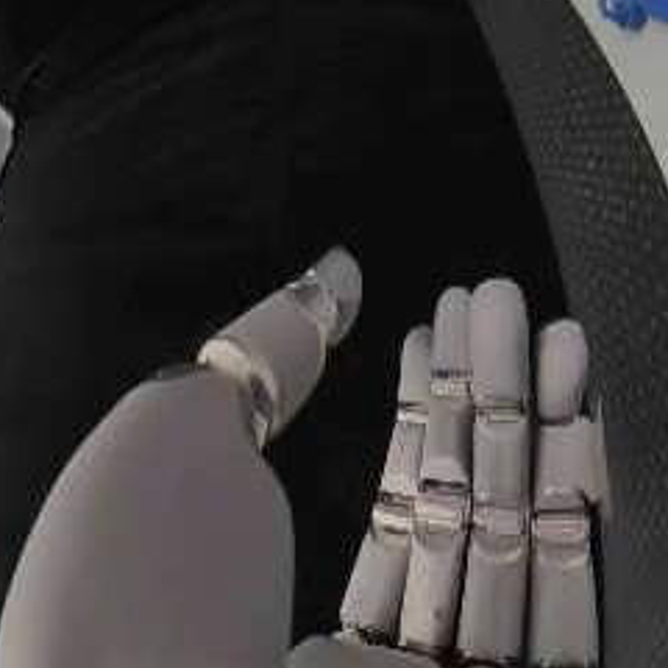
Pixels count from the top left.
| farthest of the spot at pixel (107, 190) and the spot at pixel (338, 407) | The spot at pixel (107, 190) |
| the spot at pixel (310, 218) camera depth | 0.708 meters |
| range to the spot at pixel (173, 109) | 0.891 meters |
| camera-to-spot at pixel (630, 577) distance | 0.191 meters |
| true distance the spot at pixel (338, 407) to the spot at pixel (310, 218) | 0.299 meters |
